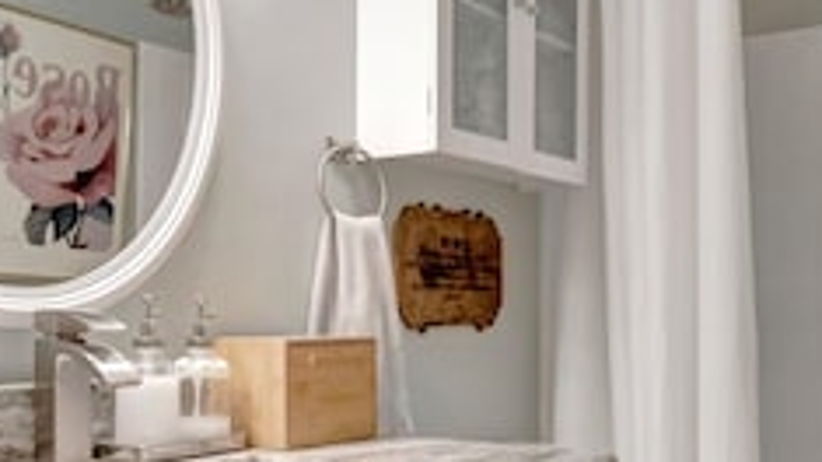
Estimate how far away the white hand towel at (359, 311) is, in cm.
171.3
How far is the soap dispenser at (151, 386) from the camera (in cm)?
131.4
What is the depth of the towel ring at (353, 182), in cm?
175.0
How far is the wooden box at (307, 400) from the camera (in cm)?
144.7
